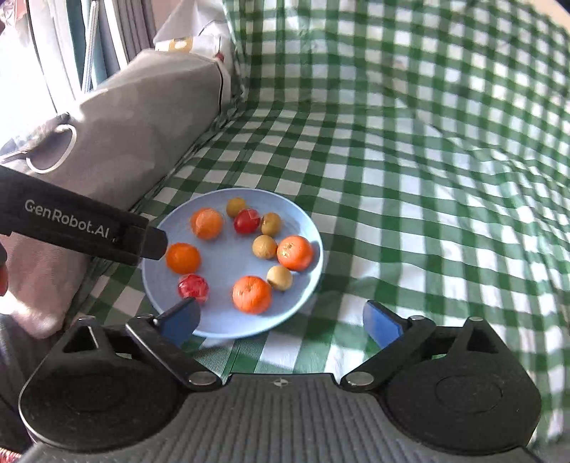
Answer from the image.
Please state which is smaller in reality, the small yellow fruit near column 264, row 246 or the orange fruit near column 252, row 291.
small yellow fruit

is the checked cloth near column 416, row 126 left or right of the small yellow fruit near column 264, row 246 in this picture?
right

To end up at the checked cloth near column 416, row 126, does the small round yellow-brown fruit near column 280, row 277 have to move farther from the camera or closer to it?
farther

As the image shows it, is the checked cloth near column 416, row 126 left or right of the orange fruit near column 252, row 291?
right

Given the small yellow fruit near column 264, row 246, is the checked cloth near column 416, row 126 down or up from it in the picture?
up

